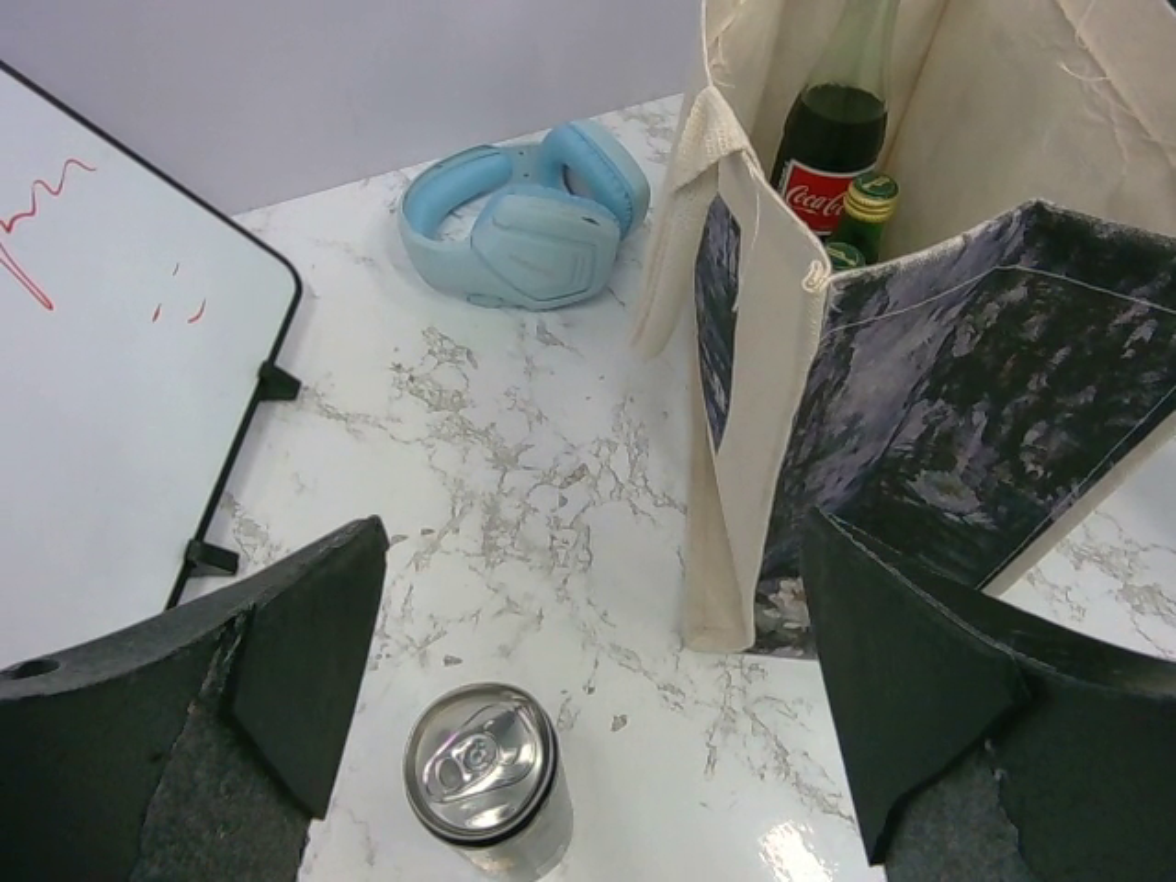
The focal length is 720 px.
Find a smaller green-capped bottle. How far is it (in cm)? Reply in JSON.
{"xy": [871, 197], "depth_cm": 39.0}
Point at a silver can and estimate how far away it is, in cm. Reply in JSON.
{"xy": [484, 776], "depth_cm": 25.6}
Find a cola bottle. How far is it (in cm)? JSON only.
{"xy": [835, 127], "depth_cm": 41.4}
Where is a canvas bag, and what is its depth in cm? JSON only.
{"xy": [1022, 100], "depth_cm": 35.2}
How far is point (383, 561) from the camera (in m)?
0.15
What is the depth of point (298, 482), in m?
0.50
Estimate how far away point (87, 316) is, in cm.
43.3
